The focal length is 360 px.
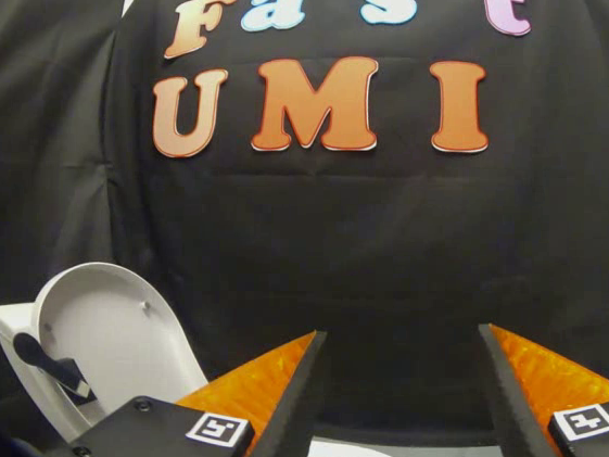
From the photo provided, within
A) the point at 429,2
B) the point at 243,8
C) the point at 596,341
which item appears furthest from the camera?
the point at 243,8

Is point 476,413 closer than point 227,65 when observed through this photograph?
Yes

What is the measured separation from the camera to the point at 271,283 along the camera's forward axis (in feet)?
3.725

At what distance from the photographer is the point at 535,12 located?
868mm

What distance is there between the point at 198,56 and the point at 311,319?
1180 mm

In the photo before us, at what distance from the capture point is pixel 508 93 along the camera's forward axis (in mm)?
922

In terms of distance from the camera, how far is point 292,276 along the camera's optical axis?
1.111m

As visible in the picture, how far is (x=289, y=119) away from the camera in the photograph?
1103 mm

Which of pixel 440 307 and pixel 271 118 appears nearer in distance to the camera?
pixel 440 307

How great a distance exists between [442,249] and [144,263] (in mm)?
1086

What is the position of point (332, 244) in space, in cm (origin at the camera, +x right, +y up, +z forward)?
(8.3, -5.6, 106.9)

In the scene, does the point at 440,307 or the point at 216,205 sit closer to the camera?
the point at 440,307

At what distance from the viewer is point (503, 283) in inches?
37.12

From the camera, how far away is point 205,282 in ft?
4.000

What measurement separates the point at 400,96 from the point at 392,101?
3.3 centimetres

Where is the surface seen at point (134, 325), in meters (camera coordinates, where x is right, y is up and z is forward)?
(-0.341, -0.215, 0.610)

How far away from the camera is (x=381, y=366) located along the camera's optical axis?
3.464 ft

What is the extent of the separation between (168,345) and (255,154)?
2.363 feet

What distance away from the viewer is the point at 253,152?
1133 mm

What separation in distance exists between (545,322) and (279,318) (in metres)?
0.858

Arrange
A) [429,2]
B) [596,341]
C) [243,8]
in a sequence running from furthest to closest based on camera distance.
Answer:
[243,8] > [429,2] > [596,341]

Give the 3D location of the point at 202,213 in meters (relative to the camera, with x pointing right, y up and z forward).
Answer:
(-0.354, 0.051, 1.191)

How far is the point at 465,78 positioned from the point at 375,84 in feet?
0.977
